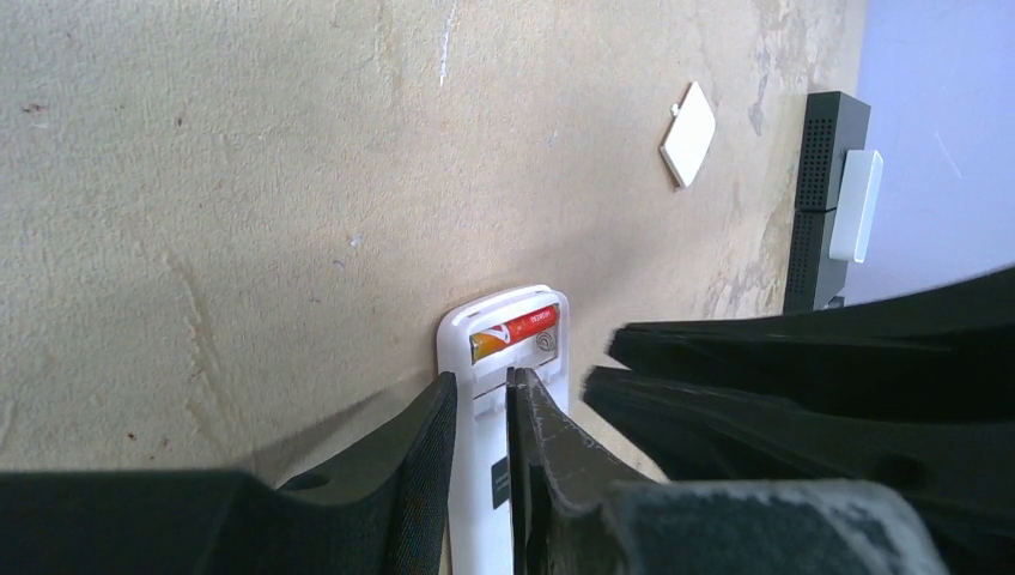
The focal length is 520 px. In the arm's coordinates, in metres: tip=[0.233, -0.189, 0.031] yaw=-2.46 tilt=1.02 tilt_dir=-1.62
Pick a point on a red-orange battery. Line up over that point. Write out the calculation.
Red-orange battery: at (505, 334)
Where the gripper would land: (433, 359)
Gap right in the picture: about 0.018 m
Gap up in the picture: about 0.007 m
Picture right, in the arm's axes = (cos(yaw), sin(yaw)) = (cos(-2.46), sin(-2.46)) = (-0.777, -0.630)
Picture up, in the arm's axes = (-sin(yaw), cos(yaw)) = (0.630, -0.777)
Move = gap right * picture right + gap up * picture up = 0.018 * (-0.777, -0.630) + 0.007 * (0.630, -0.777) = (-0.010, -0.017) m
Target = tip + move = (0.233, -0.189) + (-0.010, -0.017) = (0.223, -0.206) m
Length of the move = sqrt((-0.010)^2 + (-0.017)^2) = 0.01972 m
Lined up before the move (within 0.02 m)? 0.01972 < 0.02, so yes
